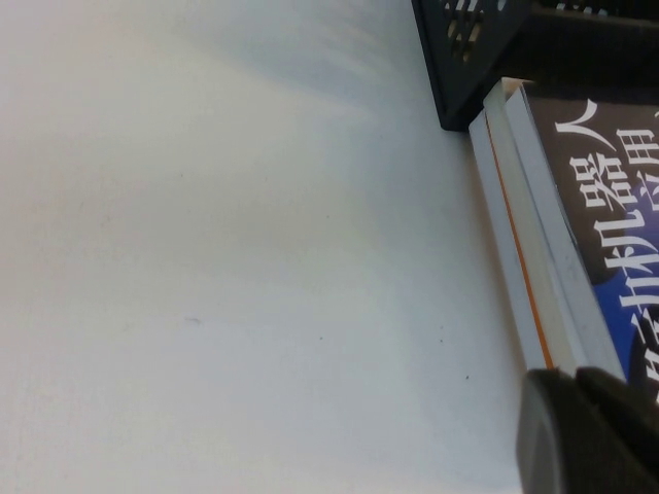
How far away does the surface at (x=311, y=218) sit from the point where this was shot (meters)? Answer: 0.337 m
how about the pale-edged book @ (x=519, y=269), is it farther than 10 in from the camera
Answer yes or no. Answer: yes
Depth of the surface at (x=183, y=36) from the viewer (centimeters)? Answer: 36.3 cm
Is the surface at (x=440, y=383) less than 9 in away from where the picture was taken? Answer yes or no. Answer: no
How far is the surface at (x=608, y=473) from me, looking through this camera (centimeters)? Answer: 7.5 cm
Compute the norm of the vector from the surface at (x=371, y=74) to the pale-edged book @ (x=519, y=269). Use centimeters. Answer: 16.0 cm
